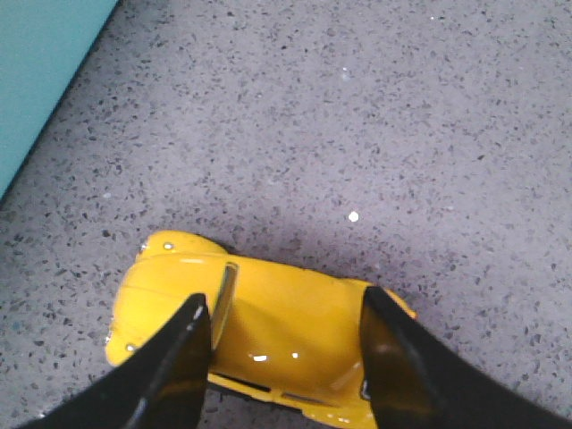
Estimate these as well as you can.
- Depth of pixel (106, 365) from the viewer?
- Roughly 6.0 in.
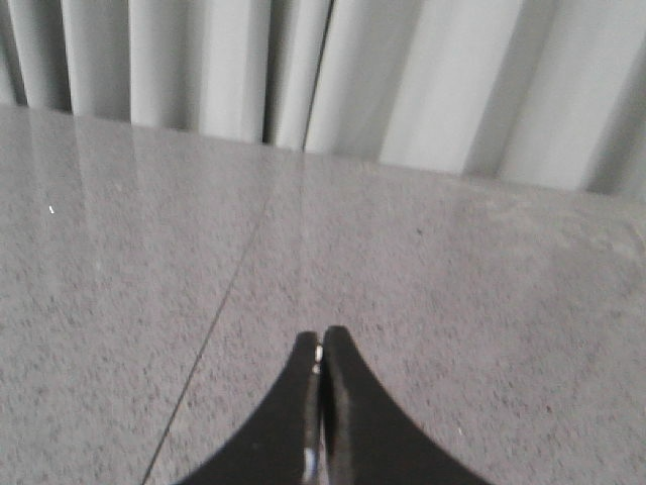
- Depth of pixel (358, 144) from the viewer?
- Roughly 28.0 in.
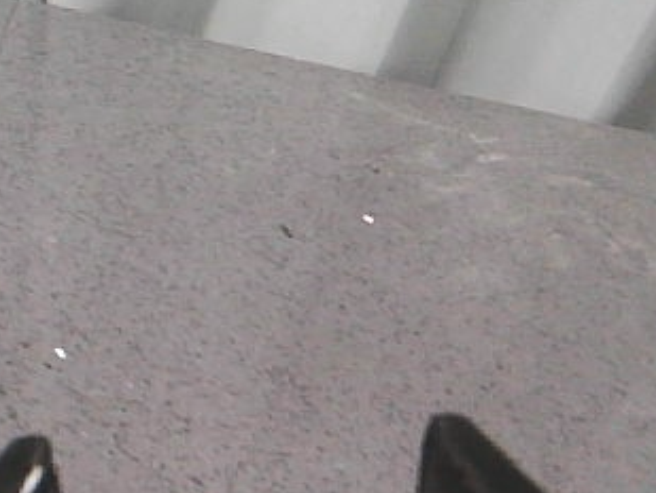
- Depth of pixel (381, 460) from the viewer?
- Roughly 17.3 in.
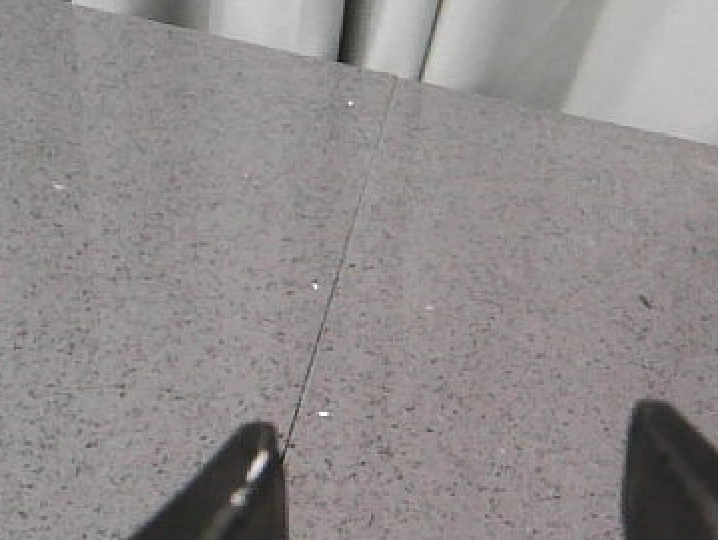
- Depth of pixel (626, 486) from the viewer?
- Roughly 3.9 in.
